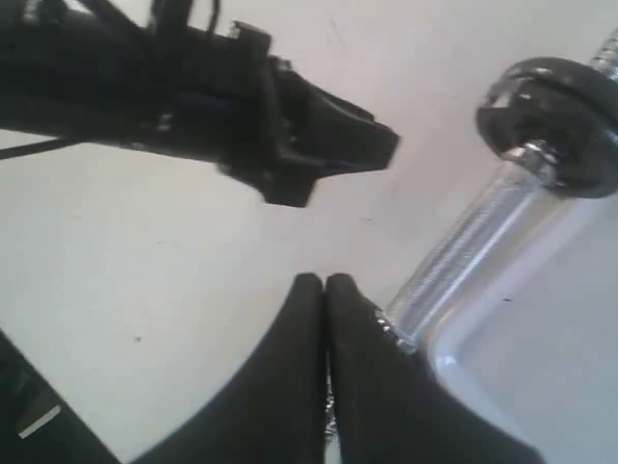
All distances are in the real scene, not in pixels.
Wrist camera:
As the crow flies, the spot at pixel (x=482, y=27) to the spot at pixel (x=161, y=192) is 27.6 centimetres.
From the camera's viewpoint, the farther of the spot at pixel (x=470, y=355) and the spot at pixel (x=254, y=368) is the spot at pixel (x=470, y=355).
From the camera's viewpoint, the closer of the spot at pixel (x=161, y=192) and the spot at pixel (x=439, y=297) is the spot at pixel (x=439, y=297).
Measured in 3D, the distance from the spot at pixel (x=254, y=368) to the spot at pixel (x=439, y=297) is 27.4 centimetres.
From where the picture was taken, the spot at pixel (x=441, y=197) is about 35.6 centimetres away.
